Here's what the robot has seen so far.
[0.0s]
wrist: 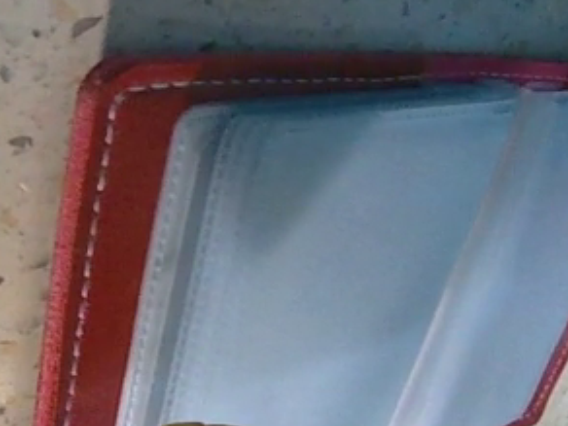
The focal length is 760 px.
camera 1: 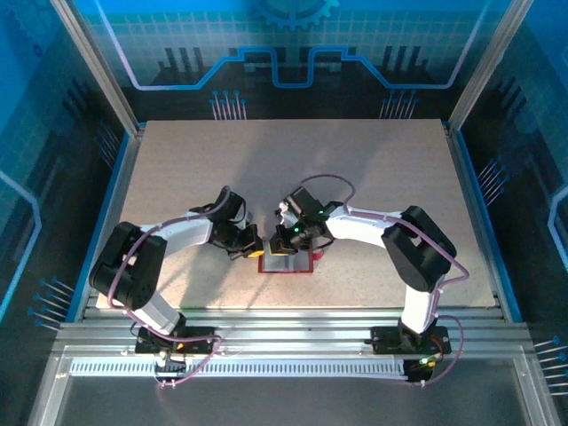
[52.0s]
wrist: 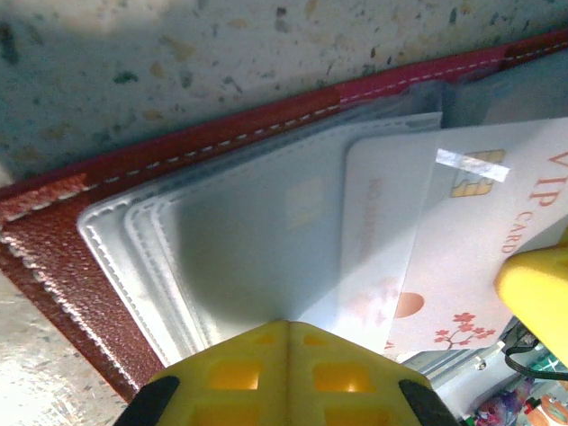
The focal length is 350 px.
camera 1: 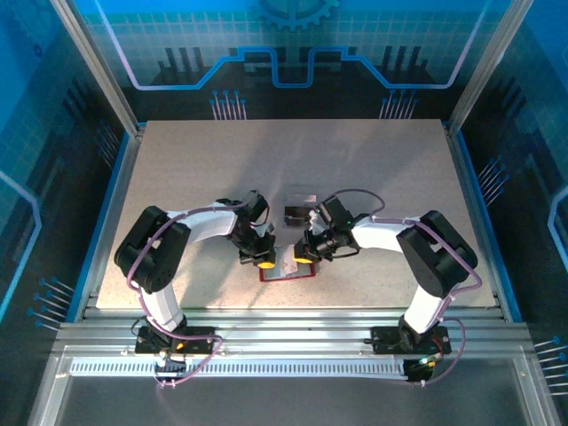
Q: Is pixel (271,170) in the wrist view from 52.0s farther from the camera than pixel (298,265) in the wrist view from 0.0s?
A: no
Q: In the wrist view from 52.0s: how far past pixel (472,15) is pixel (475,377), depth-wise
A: approximately 0.329 m
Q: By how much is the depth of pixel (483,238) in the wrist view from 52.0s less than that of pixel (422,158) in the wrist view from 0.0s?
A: 0.027 m
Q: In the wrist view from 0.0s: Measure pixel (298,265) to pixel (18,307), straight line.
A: approximately 0.039 m
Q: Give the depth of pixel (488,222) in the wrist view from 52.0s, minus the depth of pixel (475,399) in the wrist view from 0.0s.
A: -0.103 m
